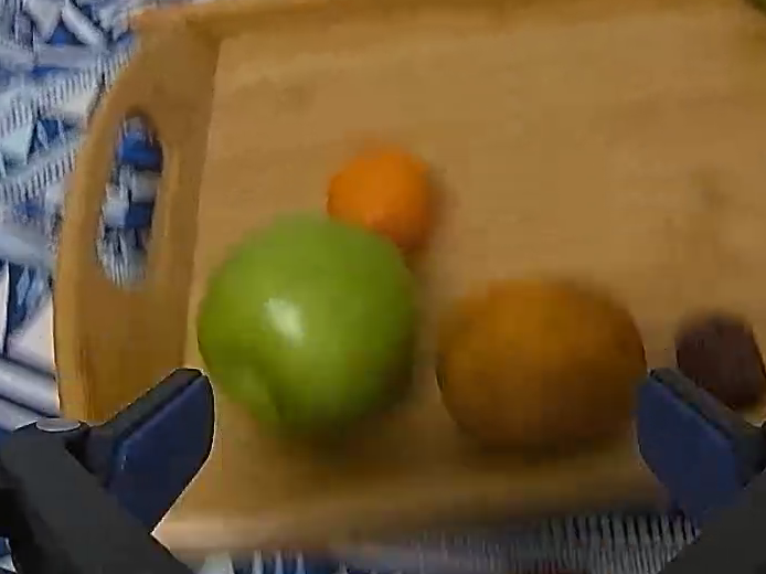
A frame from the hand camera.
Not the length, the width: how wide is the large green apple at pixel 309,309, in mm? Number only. 54
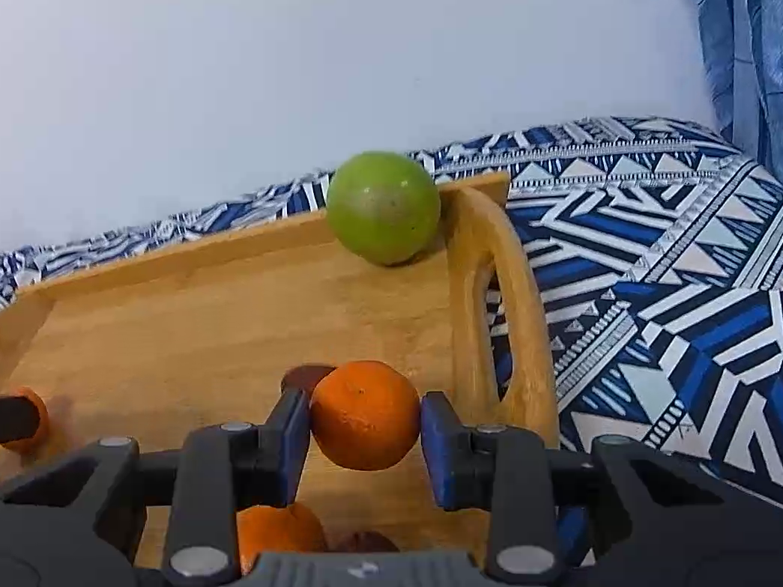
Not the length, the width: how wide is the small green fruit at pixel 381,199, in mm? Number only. 58
